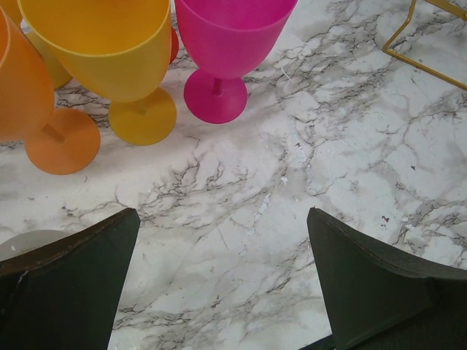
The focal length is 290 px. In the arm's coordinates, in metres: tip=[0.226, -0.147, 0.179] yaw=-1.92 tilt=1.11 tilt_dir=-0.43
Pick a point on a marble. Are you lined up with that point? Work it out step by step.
Marble: at (346, 131)
Going straight down, the gripper lands at: (206, 231)
Gap right in the image ≈ 0.171 m
Gap up in the image ≈ 0.122 m
Image right, in the arm's axes = (cos(yaw), sin(yaw)) = (cos(-1.92), sin(-1.92)) = (-0.342, -0.940)
Image up, in the arm's axes = (-sin(yaw), cos(yaw)) = (0.940, -0.342)
Move = gap right * image right + gap up * image up = 0.171 * (-0.342, -0.940) + 0.122 * (0.940, -0.342) = (0.056, -0.202) m
New position = tip + move = (0.226, -0.147) + (0.056, -0.202) = (0.282, -0.349) m
Distance to move = sqrt(0.056^2 + (-0.202)^2) = 0.210 m
Lined up (within 0.02 m)? 0.210 >= 0.02, so no
